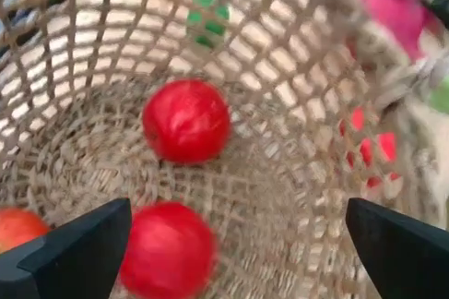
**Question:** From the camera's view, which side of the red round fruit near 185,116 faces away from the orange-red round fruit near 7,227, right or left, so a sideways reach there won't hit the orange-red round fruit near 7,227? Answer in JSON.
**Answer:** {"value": "right"}

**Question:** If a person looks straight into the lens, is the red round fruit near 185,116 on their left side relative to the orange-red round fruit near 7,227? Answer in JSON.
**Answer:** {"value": "yes"}

